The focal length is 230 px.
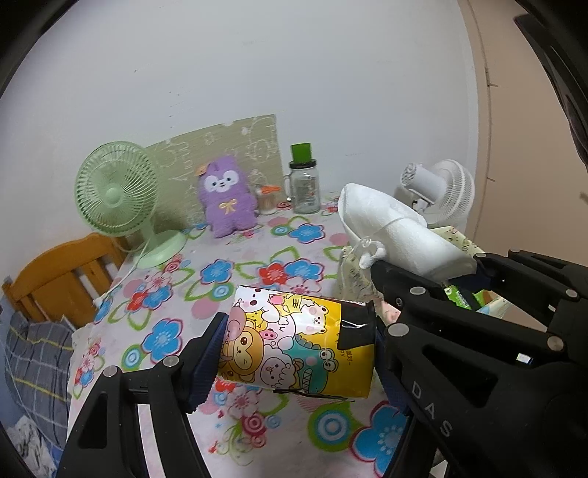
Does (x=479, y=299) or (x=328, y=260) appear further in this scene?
(x=328, y=260)

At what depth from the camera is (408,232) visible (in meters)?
0.107

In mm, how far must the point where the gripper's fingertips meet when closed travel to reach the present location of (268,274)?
289

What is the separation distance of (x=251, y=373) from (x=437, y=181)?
82.6cm

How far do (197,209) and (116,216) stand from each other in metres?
0.297

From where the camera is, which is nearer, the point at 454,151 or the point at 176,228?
the point at 176,228

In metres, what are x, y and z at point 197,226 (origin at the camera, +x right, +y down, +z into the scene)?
(-0.307, -0.095, 0.652)

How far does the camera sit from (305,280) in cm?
38.9

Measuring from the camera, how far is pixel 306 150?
1.736ft

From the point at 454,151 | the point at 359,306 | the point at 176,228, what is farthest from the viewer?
the point at 454,151

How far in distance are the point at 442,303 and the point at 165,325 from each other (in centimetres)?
39.5

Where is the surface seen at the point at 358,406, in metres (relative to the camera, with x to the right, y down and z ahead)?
(0.068, 0.163, 0.202)

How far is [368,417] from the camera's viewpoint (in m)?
0.189

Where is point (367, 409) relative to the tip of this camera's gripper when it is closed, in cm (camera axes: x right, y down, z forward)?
(7.7, 13.1, 6.6)

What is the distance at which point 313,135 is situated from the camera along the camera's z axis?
0.641m

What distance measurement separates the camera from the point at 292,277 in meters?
0.402

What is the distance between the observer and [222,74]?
45.9 centimetres

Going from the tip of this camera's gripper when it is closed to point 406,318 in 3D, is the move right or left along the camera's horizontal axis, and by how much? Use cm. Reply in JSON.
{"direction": "right", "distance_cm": 4.3}

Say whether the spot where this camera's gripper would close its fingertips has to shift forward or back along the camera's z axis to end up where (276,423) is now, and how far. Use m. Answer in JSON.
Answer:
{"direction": "forward", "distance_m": 0.067}

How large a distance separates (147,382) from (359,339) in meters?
0.092

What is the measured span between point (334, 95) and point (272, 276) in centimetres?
60.3

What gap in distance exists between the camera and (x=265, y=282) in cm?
39.8

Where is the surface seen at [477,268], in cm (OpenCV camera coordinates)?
(9.4, 0.6, 9.0)

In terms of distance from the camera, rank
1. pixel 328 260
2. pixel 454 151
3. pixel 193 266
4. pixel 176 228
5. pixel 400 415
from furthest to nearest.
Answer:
pixel 454 151, pixel 176 228, pixel 193 266, pixel 328 260, pixel 400 415

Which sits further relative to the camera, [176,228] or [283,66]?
[176,228]

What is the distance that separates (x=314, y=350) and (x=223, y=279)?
1.182 feet

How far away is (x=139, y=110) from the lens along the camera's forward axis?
427 millimetres
